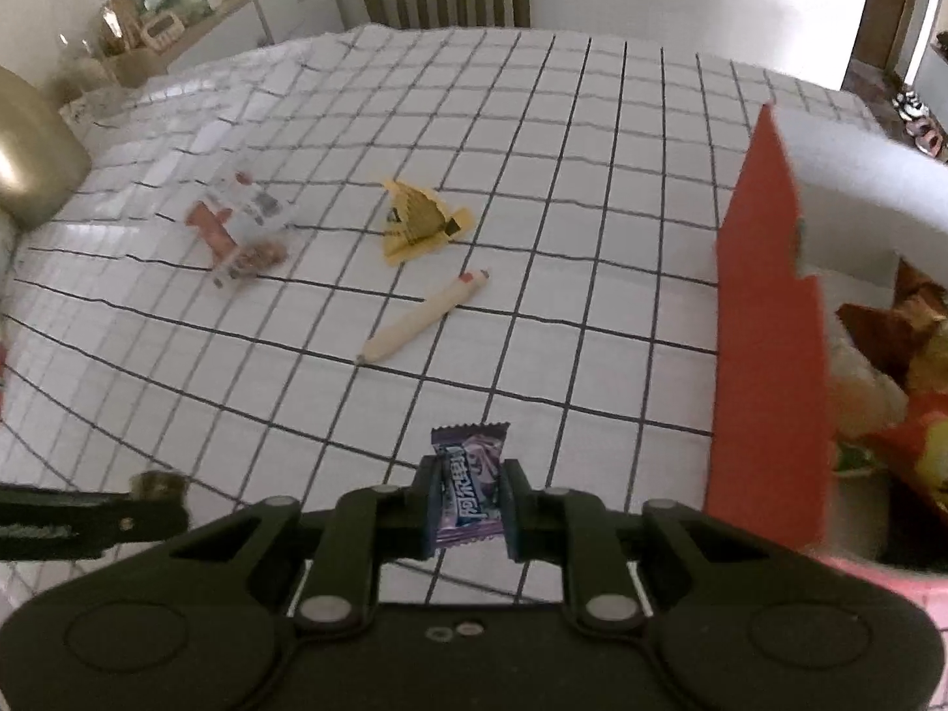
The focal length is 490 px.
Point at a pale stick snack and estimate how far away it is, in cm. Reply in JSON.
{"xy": [423, 317], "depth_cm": 26.8}
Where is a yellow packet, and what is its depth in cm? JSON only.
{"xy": [420, 223], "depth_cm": 28.3}
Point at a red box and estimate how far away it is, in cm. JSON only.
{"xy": [769, 381], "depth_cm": 15.7}
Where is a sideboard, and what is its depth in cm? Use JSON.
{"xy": [221, 3], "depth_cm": 68.9}
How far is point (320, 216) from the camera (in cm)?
32.7
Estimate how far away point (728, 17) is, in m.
0.780
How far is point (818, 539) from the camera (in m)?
0.095
